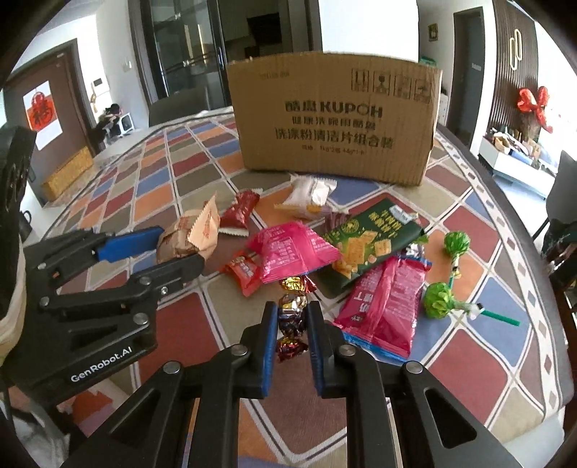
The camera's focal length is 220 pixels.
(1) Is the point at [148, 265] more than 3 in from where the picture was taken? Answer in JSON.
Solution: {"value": true}
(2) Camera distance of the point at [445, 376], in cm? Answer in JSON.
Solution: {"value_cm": 10.0}
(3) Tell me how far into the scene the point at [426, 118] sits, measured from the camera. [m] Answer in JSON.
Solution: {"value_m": 0.165}
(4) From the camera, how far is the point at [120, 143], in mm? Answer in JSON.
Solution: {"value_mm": 728}
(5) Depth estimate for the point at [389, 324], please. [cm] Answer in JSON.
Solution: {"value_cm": 12.5}
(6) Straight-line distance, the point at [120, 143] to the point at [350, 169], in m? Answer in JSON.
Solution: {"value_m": 1.073}
